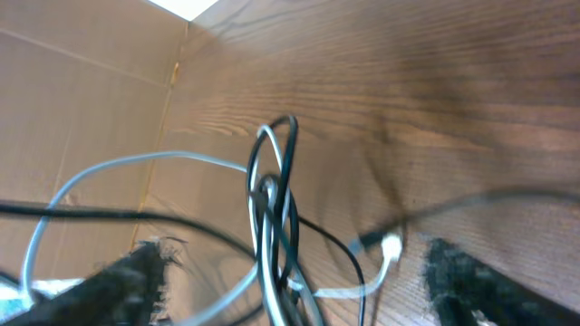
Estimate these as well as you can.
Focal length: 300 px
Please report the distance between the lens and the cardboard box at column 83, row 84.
The camera is separated from the cardboard box at column 83, row 84 by 75.6 centimeters.
